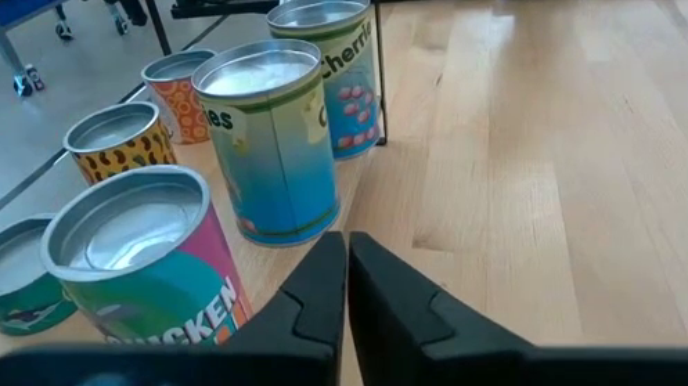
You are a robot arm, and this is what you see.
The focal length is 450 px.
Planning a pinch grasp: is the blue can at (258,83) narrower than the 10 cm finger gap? yes
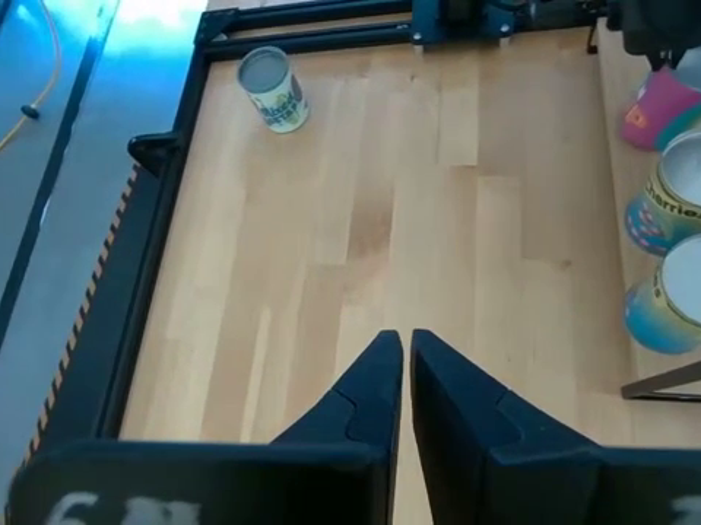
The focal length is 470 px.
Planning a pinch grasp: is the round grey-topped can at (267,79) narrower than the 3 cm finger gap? no
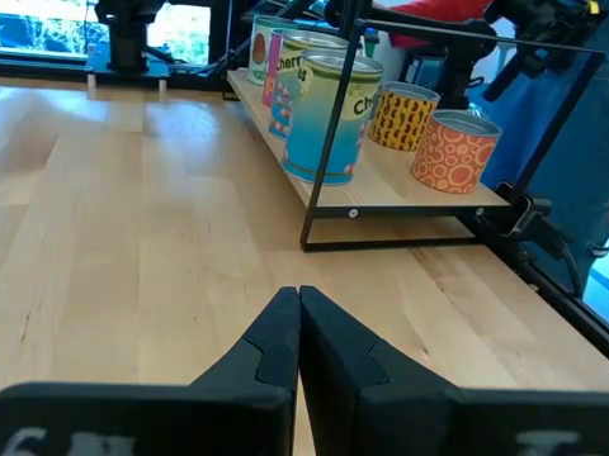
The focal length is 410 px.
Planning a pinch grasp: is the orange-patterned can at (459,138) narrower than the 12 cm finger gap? yes
